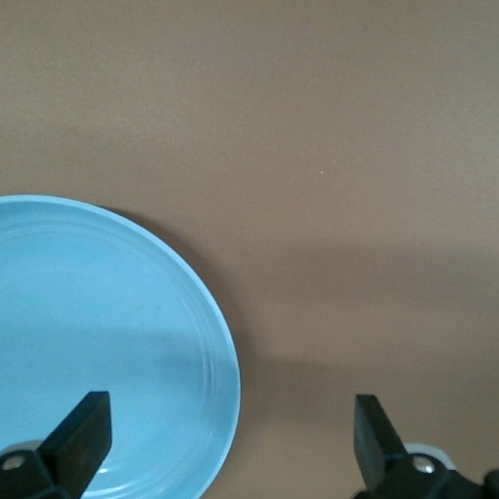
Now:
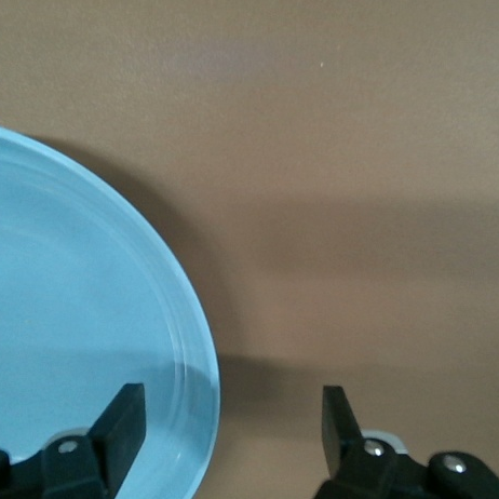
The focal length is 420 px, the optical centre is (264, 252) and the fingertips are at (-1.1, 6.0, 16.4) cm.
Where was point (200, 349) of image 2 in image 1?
[223, 347]
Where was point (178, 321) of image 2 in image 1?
[207, 326]
